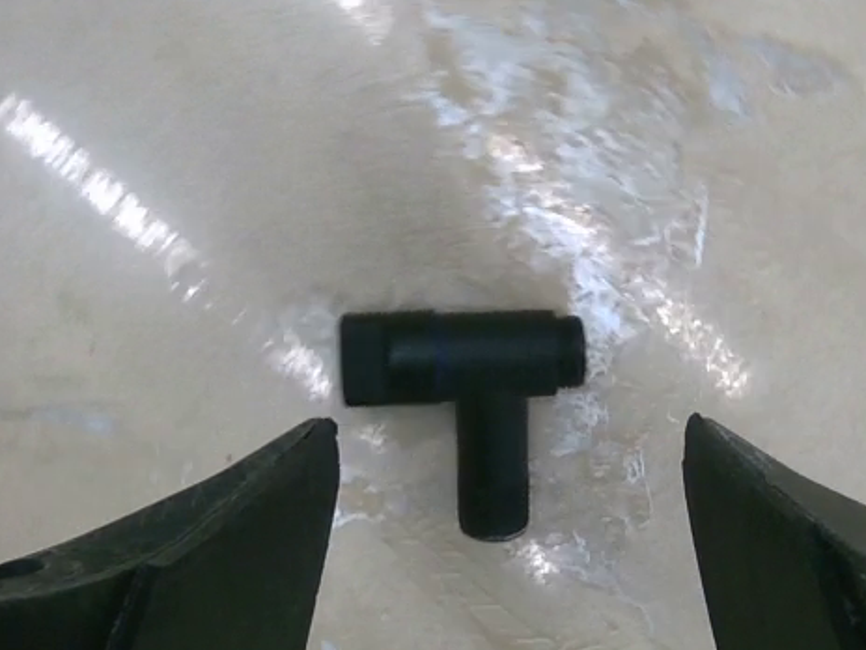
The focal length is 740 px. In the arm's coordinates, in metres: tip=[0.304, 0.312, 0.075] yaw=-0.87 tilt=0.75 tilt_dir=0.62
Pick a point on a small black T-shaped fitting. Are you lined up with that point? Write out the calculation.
Small black T-shaped fitting: at (482, 361)
Spot straight below the gripper: (497, 392)
Gap right in the image ~ -0.004 m
Gap up in the image ~ 0.008 m
Image right, in the arm's axes = (cos(yaw), sin(yaw)) = (cos(-0.87), sin(-0.87)) = (0.645, -0.764)
Image up, in the arm's axes = (-sin(yaw), cos(yaw)) = (0.764, 0.645)
Move = gap right * image right + gap up * image up = -0.004 * (0.645, -0.764) + 0.008 * (0.764, 0.645) = (0.004, 0.008) m
Goal = tip + move = (0.304, 0.312) + (0.004, 0.008) = (0.308, 0.320) m
Distance to move = sqrt(0.004**2 + 0.008**2) = 0.009 m
Lined up (within 0.02 m)? 0.009 < 0.02, so yes
